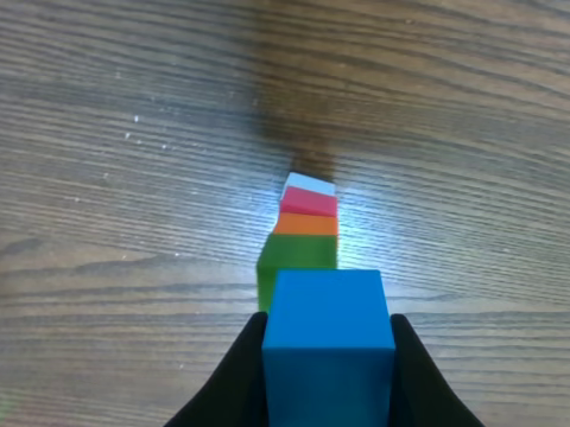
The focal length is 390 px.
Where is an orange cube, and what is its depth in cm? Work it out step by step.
Pixel: (295, 223)
Edge pixels: (277, 223), (337, 224)
Size in the image = √((337 - 277)² + (224 - 223)²) = 60 px
Actual size ≈ 2.5 cm
Distance from the camera = focal length · actual size / size in the image = 390 · 2.5 / 60 = 16.2 cm
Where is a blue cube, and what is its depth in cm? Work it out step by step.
Pixel: (329, 349)
Edge pixels: (263, 348), (394, 348)
Size in the image = 394 - 263 = 131 px
Actual size ≈ 2.6 cm
Distance from the camera = focal length · actual size / size in the image = 390 · 2.6 / 131 = 7.7 cm
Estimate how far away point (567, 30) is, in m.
0.20
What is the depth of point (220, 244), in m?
0.23
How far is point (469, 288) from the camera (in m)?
0.24
